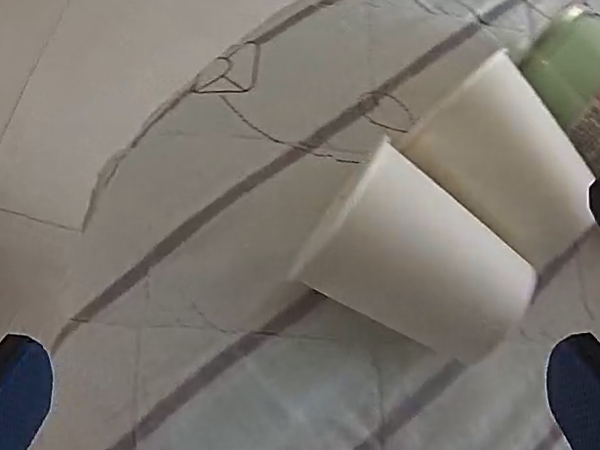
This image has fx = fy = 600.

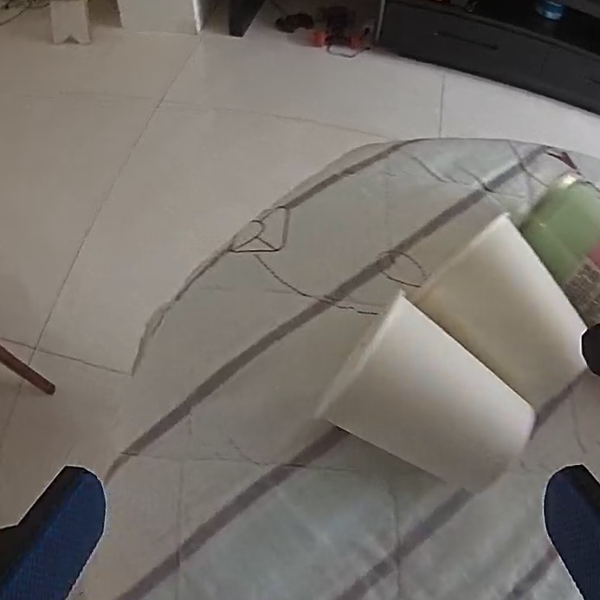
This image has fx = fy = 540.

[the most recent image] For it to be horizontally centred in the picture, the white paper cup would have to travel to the left.
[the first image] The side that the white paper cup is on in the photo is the right.
